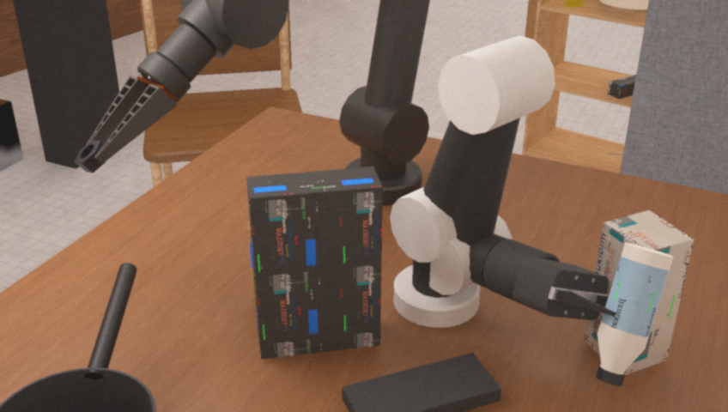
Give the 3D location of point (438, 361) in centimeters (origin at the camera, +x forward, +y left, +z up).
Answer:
(105.2, -9.2, -19.4)

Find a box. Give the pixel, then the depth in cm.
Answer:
[427,389], 100.8 cm

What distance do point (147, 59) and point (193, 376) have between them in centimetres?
41.6

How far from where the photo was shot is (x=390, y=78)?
1367 millimetres

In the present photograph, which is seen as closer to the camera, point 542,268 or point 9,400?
point 9,400

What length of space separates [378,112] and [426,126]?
93 mm

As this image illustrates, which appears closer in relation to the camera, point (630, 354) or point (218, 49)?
point (630, 354)

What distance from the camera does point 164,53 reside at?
1113 millimetres

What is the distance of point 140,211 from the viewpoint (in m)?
1.421

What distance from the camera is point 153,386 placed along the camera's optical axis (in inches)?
41.02

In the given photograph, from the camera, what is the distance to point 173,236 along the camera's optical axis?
135.1 cm

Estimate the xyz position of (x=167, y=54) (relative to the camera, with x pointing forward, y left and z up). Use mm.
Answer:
(1112, 258, 199)

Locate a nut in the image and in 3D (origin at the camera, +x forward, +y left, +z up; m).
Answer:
(88,156), at (1.090, 0.355, 0.064)

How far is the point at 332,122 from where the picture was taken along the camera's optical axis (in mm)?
1747

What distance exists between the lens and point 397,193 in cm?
142.9

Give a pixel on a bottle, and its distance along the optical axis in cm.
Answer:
(630,310), 91.6 cm

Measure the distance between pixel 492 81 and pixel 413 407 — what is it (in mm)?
383

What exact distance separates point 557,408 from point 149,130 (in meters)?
1.598

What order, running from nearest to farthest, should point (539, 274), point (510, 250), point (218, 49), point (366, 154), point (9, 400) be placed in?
point (9, 400) → point (539, 274) → point (510, 250) → point (218, 49) → point (366, 154)

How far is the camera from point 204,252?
130.9 cm
